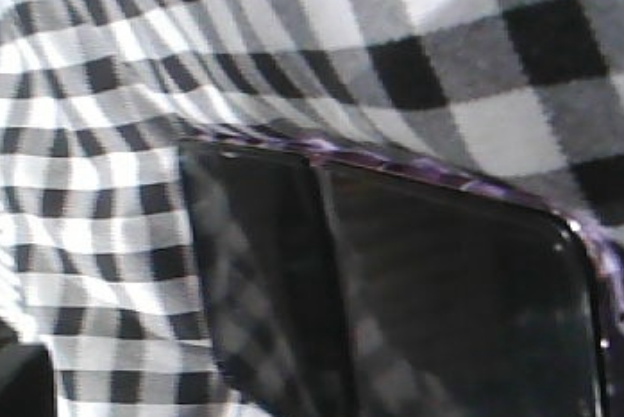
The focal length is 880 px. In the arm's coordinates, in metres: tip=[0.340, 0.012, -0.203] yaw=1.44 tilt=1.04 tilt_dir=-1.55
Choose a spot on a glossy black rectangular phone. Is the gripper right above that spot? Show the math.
Glossy black rectangular phone: pixel (480, 374)
Where the gripper would land: (354, 404)
Gap right in the picture: about 0.003 m
Gap up in the picture: about -0.001 m
Picture right, in the arm's axes = (cos(yaw), sin(yaw)) = (cos(1.44), sin(1.44)) = (0.130, 0.991)
Picture up, in the arm's axes = (-sin(yaw), cos(yaw)) = (-0.991, 0.130)
Move = gap right * picture right + gap up * picture up = 0.003 * (0.130, 0.991) + (-0.001) * (-0.991, 0.130) = (0.001, 0.003) m
Goal = tip + move = (0.340, 0.012) + (0.001, 0.003) = (0.341, 0.015) m
Distance to move = sqrt(0.001^2 + 0.003^2) = 0.003 m
Lined up (within 0.02 m)? 0.003 < 0.02, so yes
